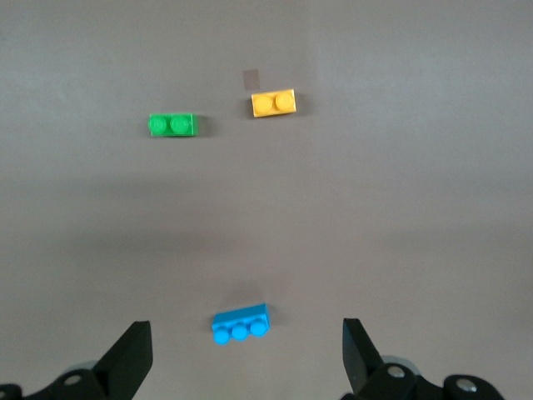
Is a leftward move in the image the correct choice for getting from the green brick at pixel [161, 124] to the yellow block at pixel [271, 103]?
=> no
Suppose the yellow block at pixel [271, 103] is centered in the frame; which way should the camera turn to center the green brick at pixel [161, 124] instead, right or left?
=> left
